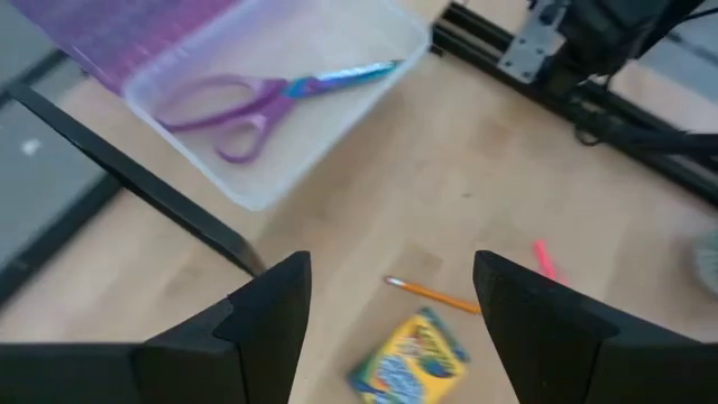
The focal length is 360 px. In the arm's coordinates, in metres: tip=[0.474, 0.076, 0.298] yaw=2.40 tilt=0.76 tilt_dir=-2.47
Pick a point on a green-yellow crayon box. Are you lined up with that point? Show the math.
Green-yellow crayon box: at (412, 370)
Where the gripper would land if it went straight down: (330, 334)
Error right in the picture ≈ 0.078 m
Error up in the picture ≈ -0.035 m
Picture right, in the arm's axes = (cos(yaw), sin(yaw)) = (cos(2.40), sin(2.40)) = (-0.737, 0.675)
Picture up, in the arm's axes = (-sin(yaw), cos(yaw)) = (-0.675, -0.737)
Move = error right × picture right + error up × picture up = 0.078 × (-0.737, 0.675) + (-0.035) × (-0.675, -0.737) = (-0.034, 0.078) m
Goal = tip + move = (0.474, 0.076) + (-0.034, 0.078) = (0.440, 0.154) m
Length of the move = √((-0.034)² + 0.078²) = 0.085 m
Lined up (within 0.02 m)? 0.085 ≥ 0.02, so no
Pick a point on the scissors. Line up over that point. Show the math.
Scissors: at (258, 112)
Where the gripper would land if it went straight down: (330, 334)
Error right in the picture ≈ -0.072 m
Error up in the picture ≈ 0.152 m
Picture right, in the arm's axes = (cos(yaw), sin(yaw)) = (cos(2.40), sin(2.40)) = (-0.737, 0.675)
Picture up, in the arm's axes = (-sin(yaw), cos(yaw)) = (-0.675, -0.737)
Move = error right × picture right + error up × picture up = -0.072 × (-0.737, 0.675) + 0.152 × (-0.675, -0.737) = (-0.050, -0.161) m
Goal = tip + move = (0.474, 0.076) + (-0.050, -0.161) = (0.424, -0.085) m
Length of the move = √((-0.050)² + (-0.161)²) = 0.169 m
Already lined up (within 0.02 m)? 0.169 ≥ 0.02, so no
